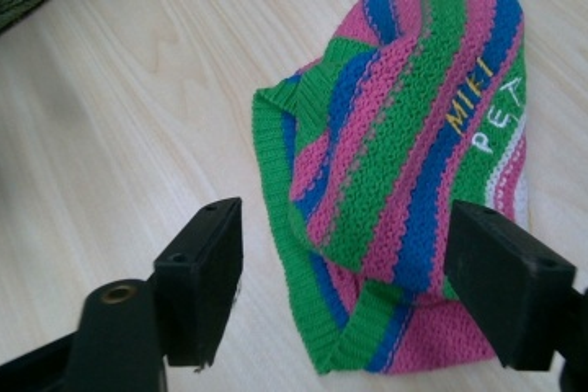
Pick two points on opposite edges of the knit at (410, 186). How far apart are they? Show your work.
Physical size ~ 12.3 cm
Endpoints: (264, 188), (525, 185)
Apparent size = sqrt((525 - 264)**2 + (188 - 185)**2) = 261 px
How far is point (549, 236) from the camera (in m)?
0.158
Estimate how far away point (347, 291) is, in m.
0.164
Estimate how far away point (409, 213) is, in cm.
14.3
